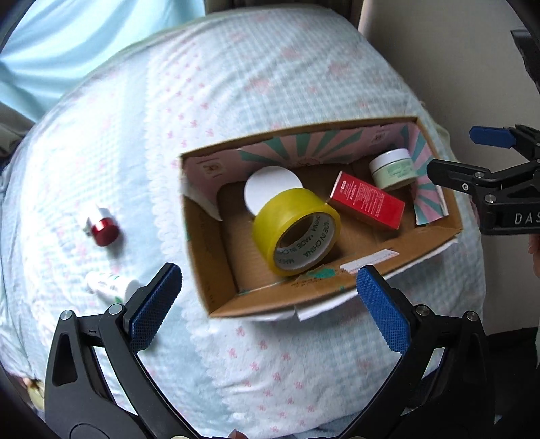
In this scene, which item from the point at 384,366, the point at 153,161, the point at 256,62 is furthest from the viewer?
the point at 256,62

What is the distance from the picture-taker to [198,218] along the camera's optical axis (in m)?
0.229

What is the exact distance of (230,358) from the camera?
24.3 centimetres

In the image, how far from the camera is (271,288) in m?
0.248

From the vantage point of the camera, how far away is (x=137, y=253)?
0.947ft

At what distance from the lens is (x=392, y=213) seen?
0.796ft

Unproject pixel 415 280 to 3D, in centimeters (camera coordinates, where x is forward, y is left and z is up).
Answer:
(25.6, -23.5, -11.4)

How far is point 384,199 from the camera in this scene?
0.246 metres

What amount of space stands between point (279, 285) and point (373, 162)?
209 mm

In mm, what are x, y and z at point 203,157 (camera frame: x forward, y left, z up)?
(225, 76, 59)

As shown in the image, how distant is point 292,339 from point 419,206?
0.271 meters

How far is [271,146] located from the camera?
23.5 cm

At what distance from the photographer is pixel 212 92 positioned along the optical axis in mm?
366

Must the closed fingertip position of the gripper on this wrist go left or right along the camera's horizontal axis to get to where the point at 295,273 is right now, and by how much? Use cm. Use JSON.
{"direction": "right", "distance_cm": 3.3}

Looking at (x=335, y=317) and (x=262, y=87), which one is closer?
(x=335, y=317)

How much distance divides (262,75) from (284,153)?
0.247m

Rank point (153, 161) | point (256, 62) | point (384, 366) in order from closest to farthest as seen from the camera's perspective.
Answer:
point (384, 366) < point (153, 161) < point (256, 62)

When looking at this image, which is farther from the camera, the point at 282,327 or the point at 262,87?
the point at 262,87

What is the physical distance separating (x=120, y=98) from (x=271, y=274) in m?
0.554

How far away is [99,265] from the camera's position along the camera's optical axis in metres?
0.279

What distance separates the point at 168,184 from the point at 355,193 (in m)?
0.288

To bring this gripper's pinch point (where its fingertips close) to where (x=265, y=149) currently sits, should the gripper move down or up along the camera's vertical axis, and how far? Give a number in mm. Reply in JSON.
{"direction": "up", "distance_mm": 105}

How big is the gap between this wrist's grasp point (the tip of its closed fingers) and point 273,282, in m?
0.151

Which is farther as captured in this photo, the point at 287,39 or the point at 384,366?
the point at 287,39

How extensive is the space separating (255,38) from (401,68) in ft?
1.584

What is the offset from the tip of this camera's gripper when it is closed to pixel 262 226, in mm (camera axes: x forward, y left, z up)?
(90, 7, 16)

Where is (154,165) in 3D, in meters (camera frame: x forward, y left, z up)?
(0.327, 0.206, 0.078)
